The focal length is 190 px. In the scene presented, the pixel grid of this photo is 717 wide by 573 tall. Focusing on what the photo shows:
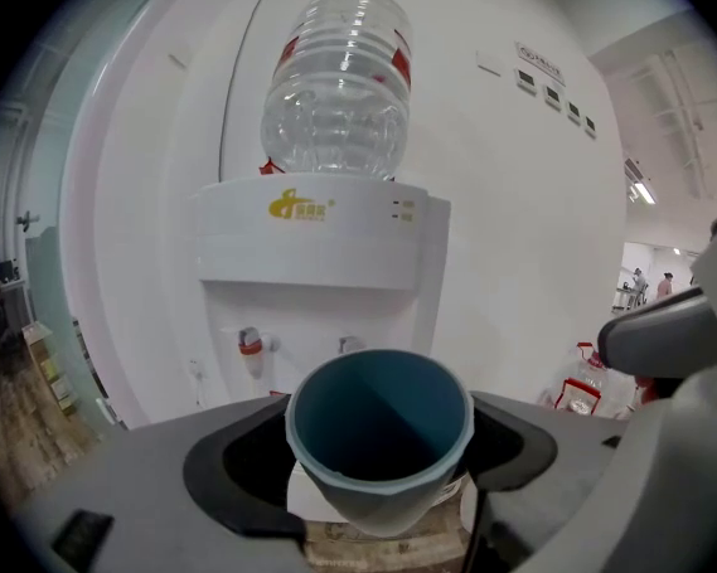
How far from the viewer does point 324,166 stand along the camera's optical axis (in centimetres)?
24.2

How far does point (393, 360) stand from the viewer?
0.094 metres

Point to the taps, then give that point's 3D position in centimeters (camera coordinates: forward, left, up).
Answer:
(251,344), at (19.0, 11.8, -6.2)

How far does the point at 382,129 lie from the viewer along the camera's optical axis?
0.230 metres

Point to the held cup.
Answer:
(378, 427)

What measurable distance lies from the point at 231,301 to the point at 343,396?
0.203 metres

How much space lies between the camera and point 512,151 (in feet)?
1.308

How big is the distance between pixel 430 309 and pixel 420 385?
0.396ft

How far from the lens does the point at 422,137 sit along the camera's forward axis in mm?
405

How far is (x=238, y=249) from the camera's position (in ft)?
0.594

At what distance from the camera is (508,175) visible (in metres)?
0.416

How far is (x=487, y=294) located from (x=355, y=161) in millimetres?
496

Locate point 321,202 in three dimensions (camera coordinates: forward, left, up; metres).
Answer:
(0.172, 0.035, 0.080)

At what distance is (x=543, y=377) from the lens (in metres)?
0.564

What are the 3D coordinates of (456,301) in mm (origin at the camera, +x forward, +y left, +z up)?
(491, -277, -41)

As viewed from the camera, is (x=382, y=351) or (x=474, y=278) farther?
(x=474, y=278)

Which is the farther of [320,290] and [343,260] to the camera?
[320,290]

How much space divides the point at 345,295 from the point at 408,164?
0.399 m

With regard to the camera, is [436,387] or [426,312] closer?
[436,387]
